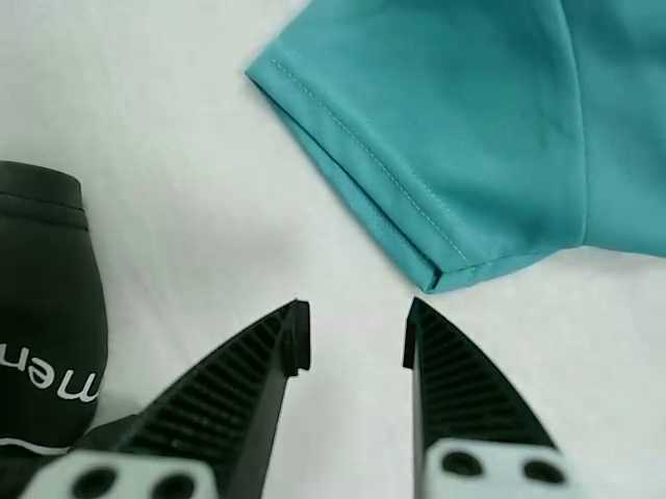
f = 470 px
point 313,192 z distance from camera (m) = 0.179
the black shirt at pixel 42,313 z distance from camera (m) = 0.174
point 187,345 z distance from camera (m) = 0.194
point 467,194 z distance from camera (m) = 0.170
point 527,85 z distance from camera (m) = 0.164
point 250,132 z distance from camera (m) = 0.179
